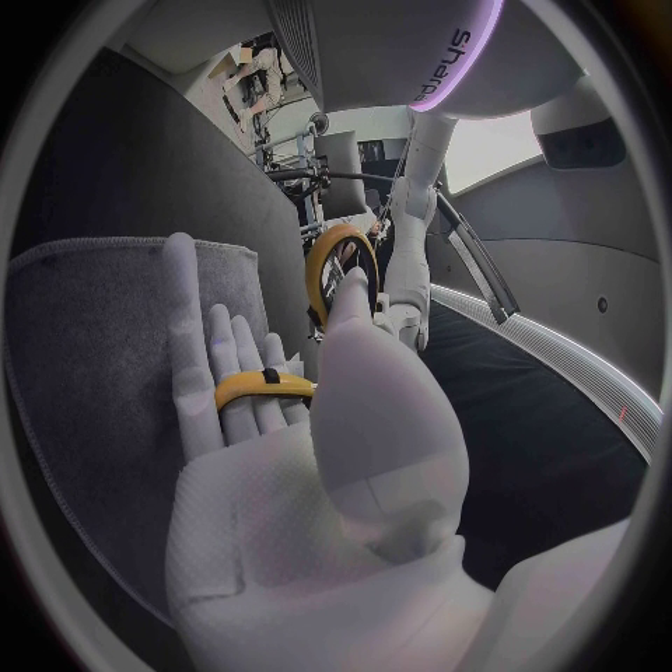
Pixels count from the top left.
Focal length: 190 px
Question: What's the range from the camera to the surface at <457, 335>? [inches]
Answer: Approx. 70.0 inches.

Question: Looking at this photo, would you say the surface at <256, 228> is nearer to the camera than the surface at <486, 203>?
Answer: Yes.

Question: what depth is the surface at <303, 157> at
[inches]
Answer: Approx. 47.8 inches.

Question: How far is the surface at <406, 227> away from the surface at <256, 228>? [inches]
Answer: Approx. 14.3 inches.

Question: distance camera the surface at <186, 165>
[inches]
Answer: Approx. 5.5 inches.

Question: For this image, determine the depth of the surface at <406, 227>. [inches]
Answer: Approx. 17.2 inches.

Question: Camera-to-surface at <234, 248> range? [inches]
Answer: Approx. 9.4 inches.

